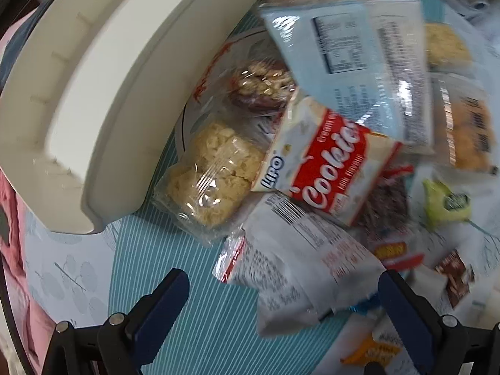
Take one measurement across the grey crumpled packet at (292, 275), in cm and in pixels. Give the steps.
Actual span ≈ 7.3 cm
Opposite edges: (257, 316), (336, 226)
Span in pixels = sqrt((336 - 257)^2 + (316 - 226)^2) = 120 px
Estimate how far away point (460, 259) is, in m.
0.18
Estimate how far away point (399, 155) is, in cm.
15.7
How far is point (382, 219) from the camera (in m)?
0.16
